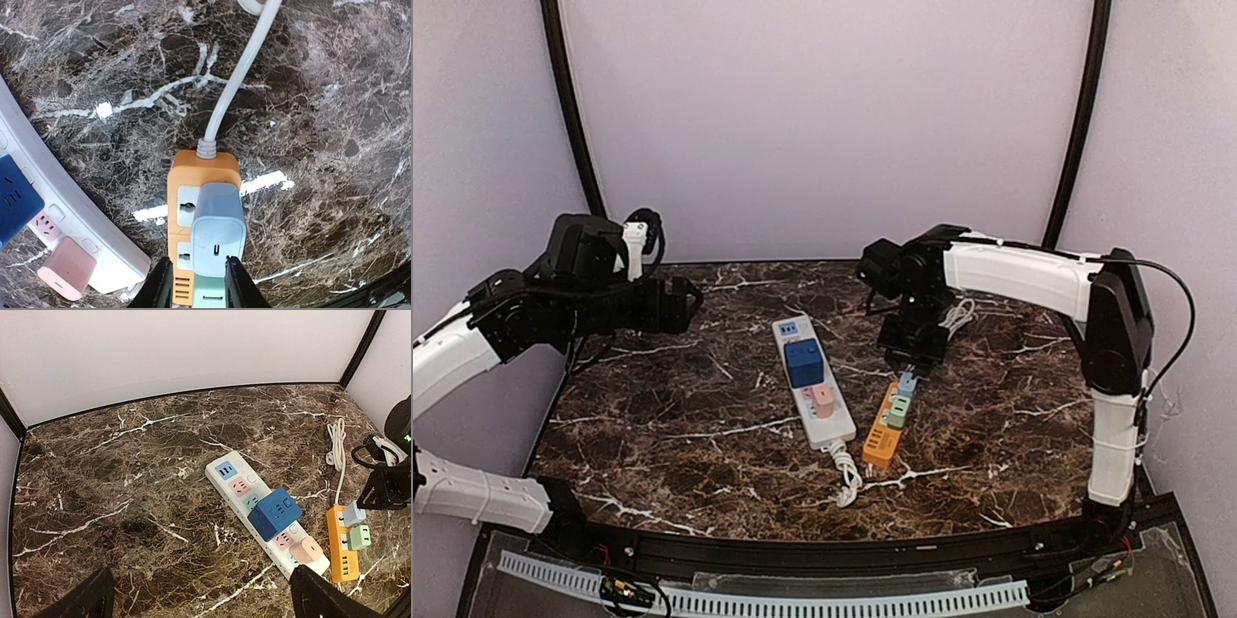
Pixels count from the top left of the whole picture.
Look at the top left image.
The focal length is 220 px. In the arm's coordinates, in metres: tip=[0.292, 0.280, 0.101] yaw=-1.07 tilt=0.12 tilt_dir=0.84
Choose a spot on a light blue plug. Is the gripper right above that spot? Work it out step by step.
Light blue plug: at (218, 231)
Spot straight below the gripper: (201, 245)
Error right in the image ≈ 0.008 m
Error up in the image ≈ 0.009 m
Image right, in the arm's axes = (cos(yaw), sin(yaw)) = (cos(-1.07), sin(-1.07)) = (0.480, -0.877)
Image up, in the arm's axes = (-sin(yaw), cos(yaw)) = (0.877, 0.480)
Move = error right · image right + error up · image up = 0.008 · (0.480, -0.877) + 0.009 · (0.877, 0.480) = (0.012, -0.003) m
Target = tip + move = (0.292, 0.280) + (0.012, -0.003) = (0.304, 0.277) m
Distance to move = √(0.012² + (-0.003)²) = 0.012 m
Lined up (within 0.02 m)? 0.012 < 0.02, so yes
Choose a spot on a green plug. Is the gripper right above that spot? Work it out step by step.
Green plug: at (209, 298)
Spot straight below the gripper: (201, 245)
Error right in the image ≈ 0.005 m
Error up in the image ≈ -0.047 m
Image right, in the arm's axes = (cos(yaw), sin(yaw)) = (cos(-1.07), sin(-1.07)) = (0.480, -0.877)
Image up, in the arm's axes = (-sin(yaw), cos(yaw)) = (0.877, 0.480)
Move = error right · image right + error up · image up = 0.005 · (0.480, -0.877) + (-0.047) · (0.877, 0.480) = (-0.039, -0.027) m
Target = tip + move = (0.292, 0.280) + (-0.039, -0.027) = (0.253, 0.253) m
Distance to move = √((-0.039)² + (-0.027)²) = 0.047 m
Lined up (within 0.02 m)? 0.047 ≥ 0.02, so no
